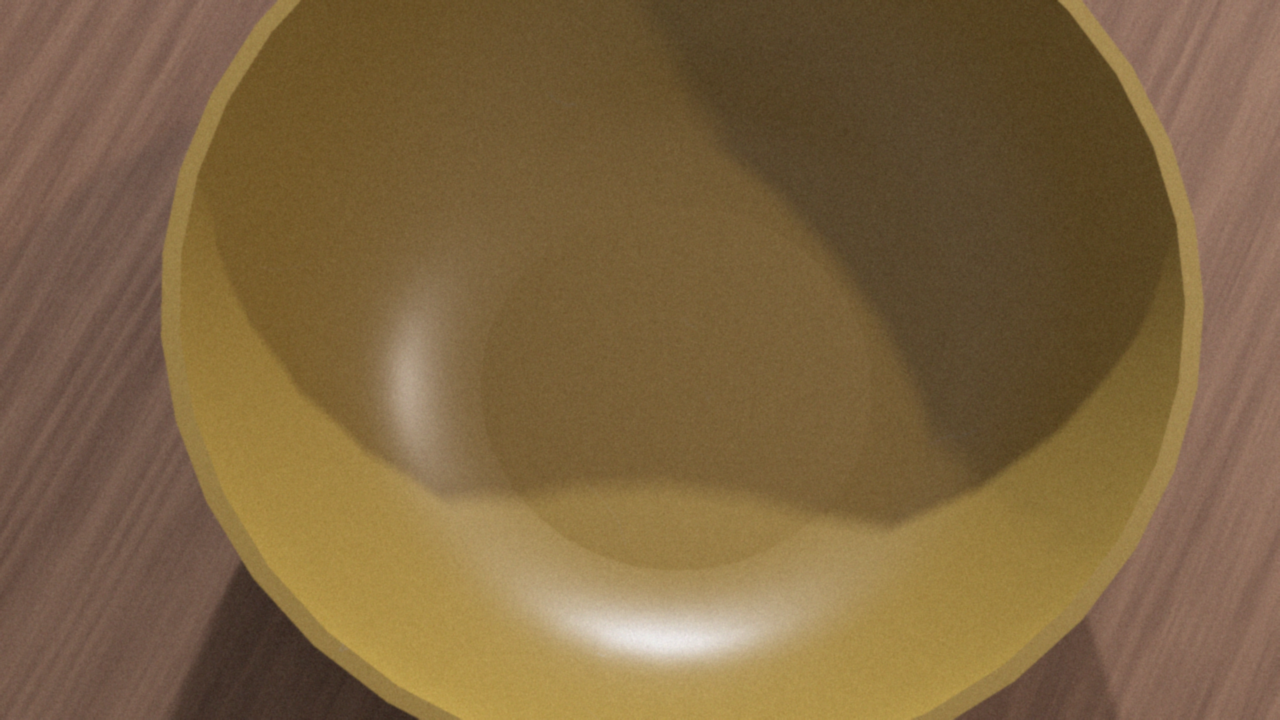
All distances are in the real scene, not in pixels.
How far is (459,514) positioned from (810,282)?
2.96 inches

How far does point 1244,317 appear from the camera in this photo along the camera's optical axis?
57.7cm

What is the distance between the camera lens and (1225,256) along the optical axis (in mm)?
582

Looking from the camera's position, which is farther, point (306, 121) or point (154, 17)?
point (154, 17)

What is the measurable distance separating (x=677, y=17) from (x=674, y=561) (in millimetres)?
97

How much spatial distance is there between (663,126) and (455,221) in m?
0.041

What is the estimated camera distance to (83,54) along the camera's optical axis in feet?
1.949

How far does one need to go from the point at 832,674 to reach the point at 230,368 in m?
0.111

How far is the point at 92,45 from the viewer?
0.595 m

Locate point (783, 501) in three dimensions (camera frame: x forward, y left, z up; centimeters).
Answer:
(56.0, -2.5, -2.4)

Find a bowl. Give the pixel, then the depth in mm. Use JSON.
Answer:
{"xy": [682, 345], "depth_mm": 570}

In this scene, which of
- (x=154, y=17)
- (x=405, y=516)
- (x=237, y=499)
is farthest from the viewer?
(x=154, y=17)

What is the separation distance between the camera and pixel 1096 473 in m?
0.532

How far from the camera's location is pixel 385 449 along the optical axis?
556mm

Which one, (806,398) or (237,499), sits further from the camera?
(806,398)

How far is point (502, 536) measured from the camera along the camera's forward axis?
1.823ft

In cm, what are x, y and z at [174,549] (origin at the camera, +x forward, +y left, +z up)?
(55.9, 8.0, -3.3)

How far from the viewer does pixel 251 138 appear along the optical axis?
543 millimetres
